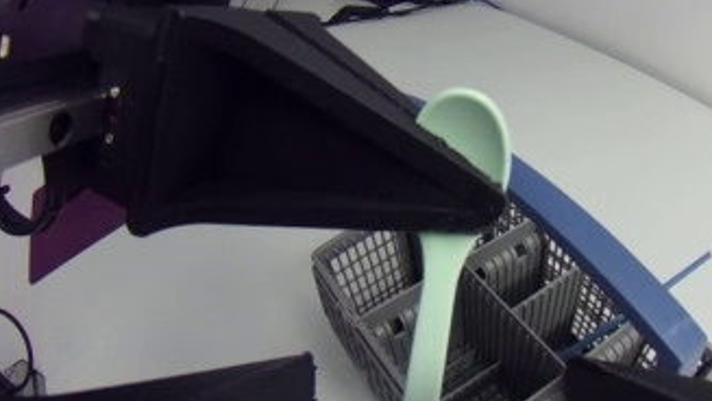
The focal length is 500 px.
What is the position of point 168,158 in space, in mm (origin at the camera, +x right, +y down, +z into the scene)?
(-42, -10, 105)

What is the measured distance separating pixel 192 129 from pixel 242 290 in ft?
1.261

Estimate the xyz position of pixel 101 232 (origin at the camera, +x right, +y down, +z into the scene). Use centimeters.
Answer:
(-34.1, 3.5, 59.5)

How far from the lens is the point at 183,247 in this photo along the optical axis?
0.537 metres

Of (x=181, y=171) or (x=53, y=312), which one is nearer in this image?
(x=181, y=171)

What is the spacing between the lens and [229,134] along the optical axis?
0.116 m

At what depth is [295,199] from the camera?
11.7 cm

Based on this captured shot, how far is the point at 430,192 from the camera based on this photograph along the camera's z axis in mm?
117

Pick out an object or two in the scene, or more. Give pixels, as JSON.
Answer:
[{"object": "smooth pale-green spoon", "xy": [432, 308]}]

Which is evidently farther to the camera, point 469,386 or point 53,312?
point 53,312

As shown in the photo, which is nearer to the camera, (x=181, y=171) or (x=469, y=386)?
(x=181, y=171)

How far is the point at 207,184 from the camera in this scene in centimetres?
11.8

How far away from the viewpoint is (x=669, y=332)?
135 millimetres

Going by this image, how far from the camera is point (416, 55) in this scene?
2.517ft

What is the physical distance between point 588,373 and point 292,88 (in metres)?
0.084

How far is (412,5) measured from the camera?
93.2cm

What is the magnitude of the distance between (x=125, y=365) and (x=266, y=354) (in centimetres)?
15.6

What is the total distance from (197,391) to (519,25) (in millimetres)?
866
